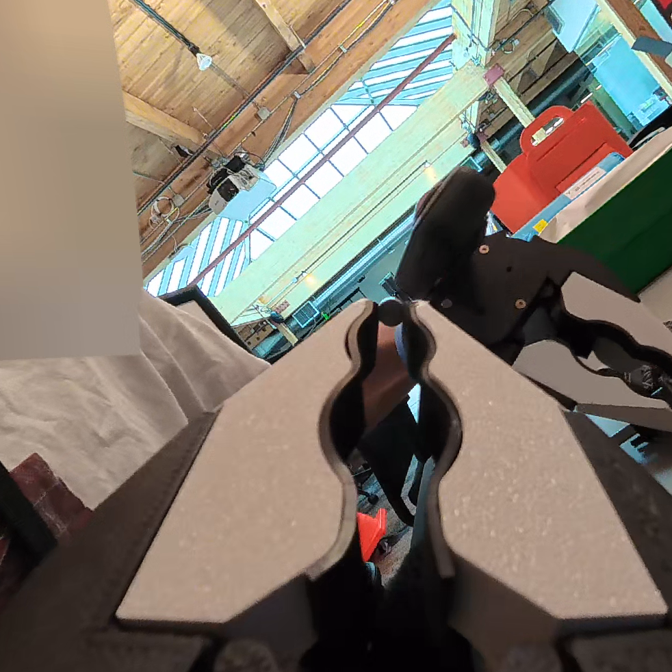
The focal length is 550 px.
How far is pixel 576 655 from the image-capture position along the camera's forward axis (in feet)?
0.18

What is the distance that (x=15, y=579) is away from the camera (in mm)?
265

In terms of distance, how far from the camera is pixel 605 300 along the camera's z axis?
0.951 feet

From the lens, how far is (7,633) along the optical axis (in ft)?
0.21

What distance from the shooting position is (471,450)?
8.4 cm
